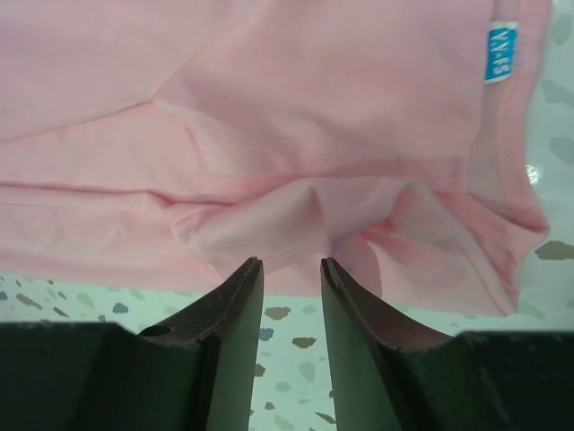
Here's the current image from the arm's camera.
**Based on this photo, what's the distance between the spot at pixel [74, 319] and the bunched pink hem at [296, 215]? Roughly is fine.**
~27 cm.

**closer one? the bunched pink hem at [296, 215] / the spot at pixel [52, 74]**
The bunched pink hem at [296, 215].

**Let me know the depth of the blue size tag at [503, 51]. Roughly is fine.**
~16 cm.

**From the spot at pixel [499, 259], how far is the blue size tag at [503, 51]? Roughly is fine.**
~10 cm.

**Estimate the real-world distance between the spot at pixel [518, 94] and the spot at pixel [198, 127]. Roughly is fine.**
~16 cm.

